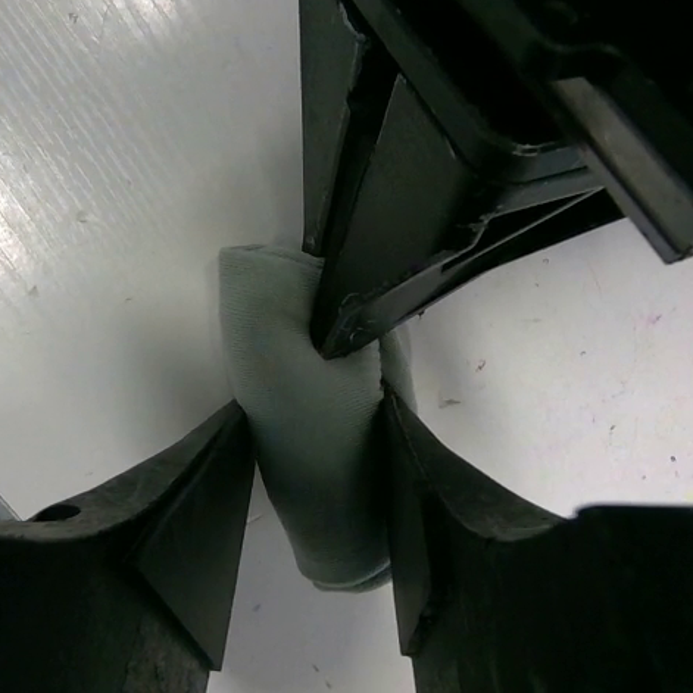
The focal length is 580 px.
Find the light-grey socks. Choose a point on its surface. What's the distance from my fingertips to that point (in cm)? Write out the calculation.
Where the fingertips would meet: pixel (316, 408), depth ≈ 14.9 cm
Light-grey socks: pixel (305, 412), depth ≈ 13.4 cm
Forward = object depth - fingertip depth = 13.4 - 14.9 = -1.5 cm
Right of the fingertips ≈ -0.2 cm
Down from the fingertips ≈ -0.1 cm
Straight-line distance = √(forward² + right² + down²) = √((-1.5)² + (-0.2)² + (-0.1)²) = 1.5 cm
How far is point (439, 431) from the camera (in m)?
0.171
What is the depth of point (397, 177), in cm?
8.0
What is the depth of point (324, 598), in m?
0.169
